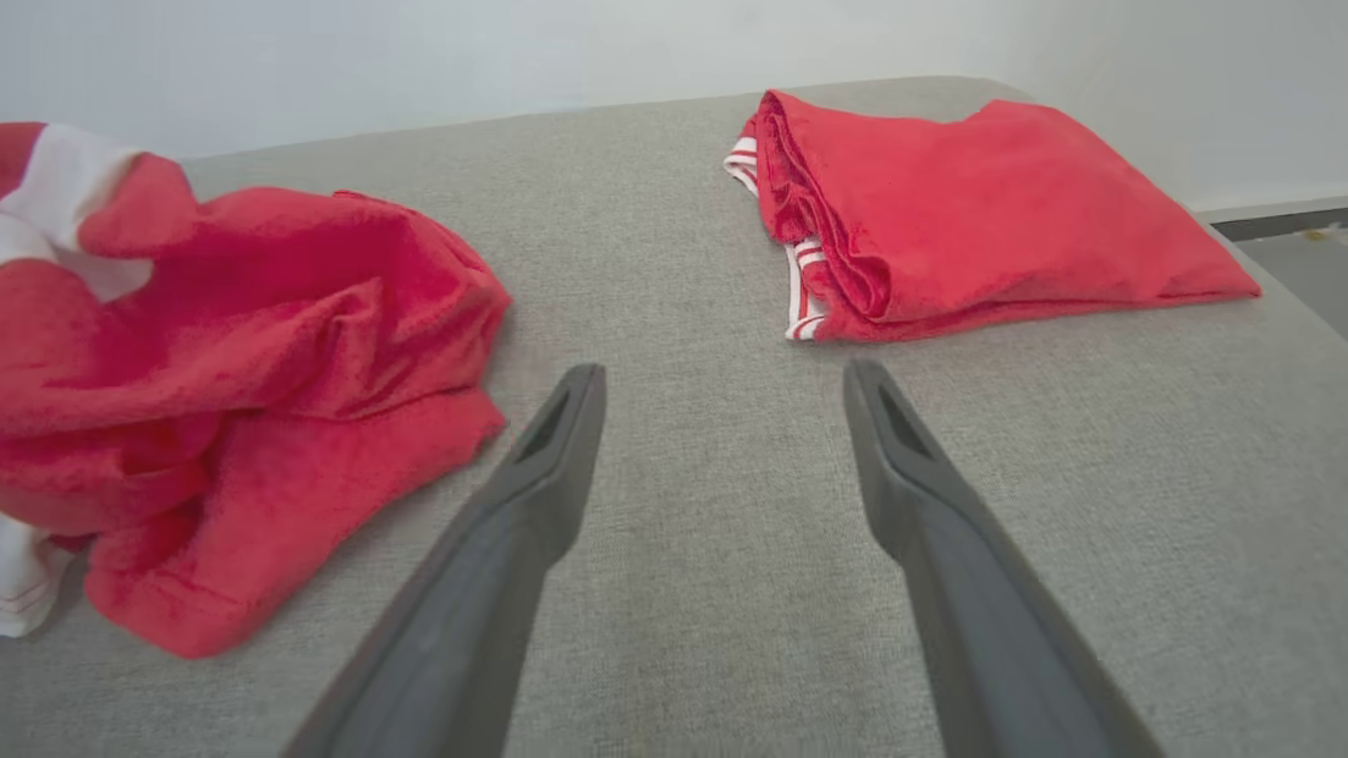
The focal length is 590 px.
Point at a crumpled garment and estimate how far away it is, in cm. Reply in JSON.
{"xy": [231, 367], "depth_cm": 15.4}
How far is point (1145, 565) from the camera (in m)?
0.18
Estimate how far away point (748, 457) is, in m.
0.21
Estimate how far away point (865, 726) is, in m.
0.16
